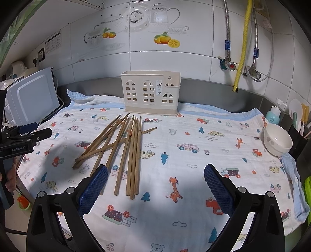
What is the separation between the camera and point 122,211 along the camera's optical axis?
163mm

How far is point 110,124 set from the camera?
356 millimetres

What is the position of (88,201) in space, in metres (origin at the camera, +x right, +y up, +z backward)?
(-0.046, -0.049, -0.064)

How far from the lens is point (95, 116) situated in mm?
405

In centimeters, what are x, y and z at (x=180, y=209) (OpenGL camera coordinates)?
(4.3, -13.1, -16.6)

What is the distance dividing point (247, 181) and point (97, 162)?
343 millimetres

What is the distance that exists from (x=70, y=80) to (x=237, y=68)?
0.81 meters

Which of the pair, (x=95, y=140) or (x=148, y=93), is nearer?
(x=95, y=140)

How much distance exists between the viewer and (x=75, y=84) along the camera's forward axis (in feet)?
1.60

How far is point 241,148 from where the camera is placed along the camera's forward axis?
27.5 cm

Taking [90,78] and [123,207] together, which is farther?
[90,78]

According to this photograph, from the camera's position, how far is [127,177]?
213 millimetres

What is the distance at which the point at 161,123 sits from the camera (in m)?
0.36

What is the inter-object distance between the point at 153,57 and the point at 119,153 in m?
0.38

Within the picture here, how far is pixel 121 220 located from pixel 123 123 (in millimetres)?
274

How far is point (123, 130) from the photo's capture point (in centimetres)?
33.6

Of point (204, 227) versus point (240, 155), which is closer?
point (204, 227)
